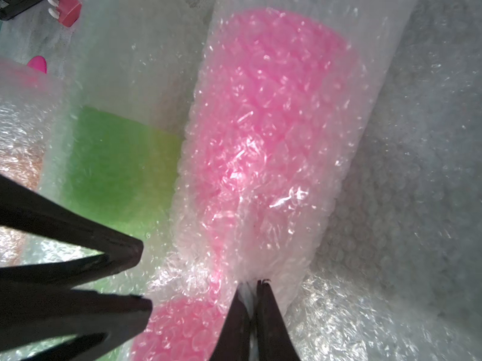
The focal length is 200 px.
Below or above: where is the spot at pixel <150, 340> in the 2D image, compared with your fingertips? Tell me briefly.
The spot at pixel <150, 340> appears below the fingertips in the 2D image.
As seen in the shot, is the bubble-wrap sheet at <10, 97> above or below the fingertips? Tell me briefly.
The bubble-wrap sheet at <10, 97> appears above the fingertips in the shot.
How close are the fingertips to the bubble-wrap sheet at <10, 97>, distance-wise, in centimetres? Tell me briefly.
Measured at the fingertips, my distance to the bubble-wrap sheet at <10, 97> is 23.1cm.
